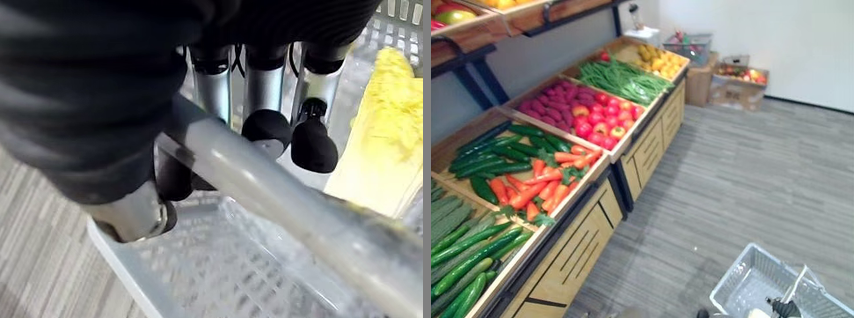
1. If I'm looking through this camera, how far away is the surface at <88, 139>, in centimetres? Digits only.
5.8
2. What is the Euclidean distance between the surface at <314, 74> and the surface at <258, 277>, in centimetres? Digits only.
23.0
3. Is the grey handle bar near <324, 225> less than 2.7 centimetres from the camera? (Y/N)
N
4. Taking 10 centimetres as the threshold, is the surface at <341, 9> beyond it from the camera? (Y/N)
N
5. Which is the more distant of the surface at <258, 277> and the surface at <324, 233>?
surface at <258, 277>
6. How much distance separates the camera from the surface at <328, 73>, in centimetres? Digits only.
11.9
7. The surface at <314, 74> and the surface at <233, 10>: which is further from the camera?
surface at <314, 74>
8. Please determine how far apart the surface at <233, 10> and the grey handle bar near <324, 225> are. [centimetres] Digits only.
5.5
